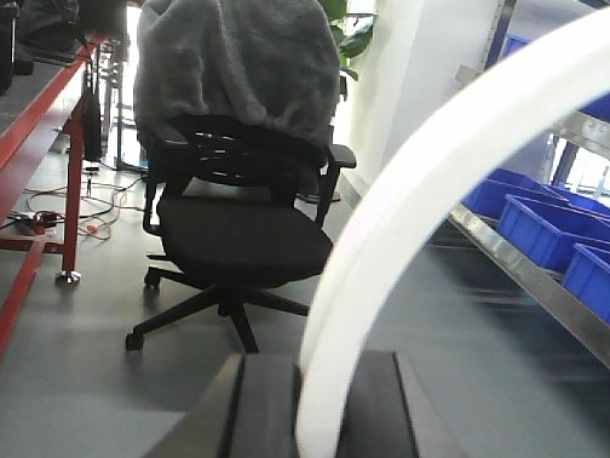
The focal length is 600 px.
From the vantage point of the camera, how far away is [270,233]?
1.742m

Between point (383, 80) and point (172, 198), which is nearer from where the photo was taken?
point (172, 198)

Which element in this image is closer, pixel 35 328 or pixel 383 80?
pixel 35 328

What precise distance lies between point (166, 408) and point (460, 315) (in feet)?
4.109

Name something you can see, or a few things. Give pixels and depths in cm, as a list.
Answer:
- white curved PVC pipe [454, 164]: 8.0 cm

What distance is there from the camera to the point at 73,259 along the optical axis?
2.007 metres

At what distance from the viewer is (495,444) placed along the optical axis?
5.701 feet

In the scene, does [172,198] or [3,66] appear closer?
[3,66]

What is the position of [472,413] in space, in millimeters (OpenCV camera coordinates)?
(509, 561, 1839)

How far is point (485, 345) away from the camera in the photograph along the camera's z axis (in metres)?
2.208

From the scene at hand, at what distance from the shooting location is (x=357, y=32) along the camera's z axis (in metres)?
2.995

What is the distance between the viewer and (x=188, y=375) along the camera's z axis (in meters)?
1.738

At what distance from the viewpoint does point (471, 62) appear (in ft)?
8.592

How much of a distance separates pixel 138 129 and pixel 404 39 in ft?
4.405

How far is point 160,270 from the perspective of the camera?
2052mm

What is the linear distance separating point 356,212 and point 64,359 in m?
1.777

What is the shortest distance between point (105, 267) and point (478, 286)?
1.561 m

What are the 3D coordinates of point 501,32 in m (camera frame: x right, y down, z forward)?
(0.824, -0.825, 2.519)
